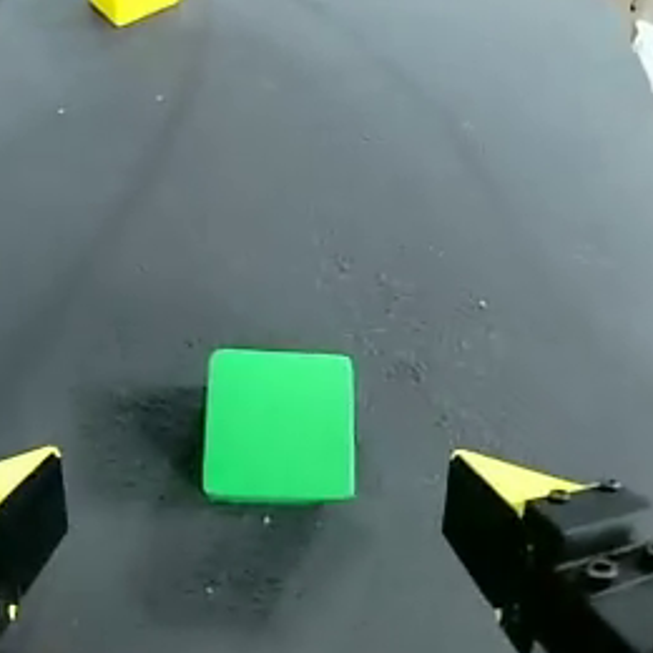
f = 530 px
The width of the green cube at <277, 425> is 1.2in.
